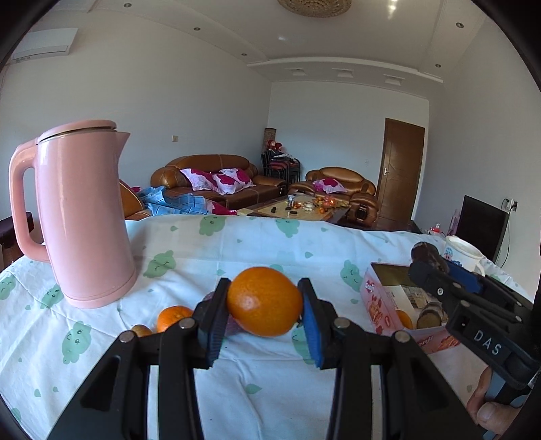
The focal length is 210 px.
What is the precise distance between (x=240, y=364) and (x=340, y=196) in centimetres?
330.4

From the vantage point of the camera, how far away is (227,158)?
319.4cm

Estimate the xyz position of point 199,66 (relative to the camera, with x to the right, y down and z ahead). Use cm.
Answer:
(-99.5, -253.1, 229.8)

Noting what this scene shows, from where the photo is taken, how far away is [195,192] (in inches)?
82.01

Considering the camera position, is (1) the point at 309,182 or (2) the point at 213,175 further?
(1) the point at 309,182

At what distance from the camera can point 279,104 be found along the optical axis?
411.6 cm

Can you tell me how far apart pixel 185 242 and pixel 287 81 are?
4998 millimetres

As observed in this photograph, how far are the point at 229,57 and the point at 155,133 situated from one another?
2093 mm

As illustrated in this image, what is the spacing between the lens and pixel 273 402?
130 mm

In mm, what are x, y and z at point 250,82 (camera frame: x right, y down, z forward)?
(-290, -3011, 3396)

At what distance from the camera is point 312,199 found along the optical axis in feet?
7.624

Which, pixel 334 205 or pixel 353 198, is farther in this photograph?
pixel 353 198

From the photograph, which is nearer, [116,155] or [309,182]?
[116,155]

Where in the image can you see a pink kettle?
(81, 217)

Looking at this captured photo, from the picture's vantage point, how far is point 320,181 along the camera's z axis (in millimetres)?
3457

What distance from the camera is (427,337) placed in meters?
0.152

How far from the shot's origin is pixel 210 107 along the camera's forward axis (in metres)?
2.818

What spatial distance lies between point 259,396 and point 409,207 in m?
4.623
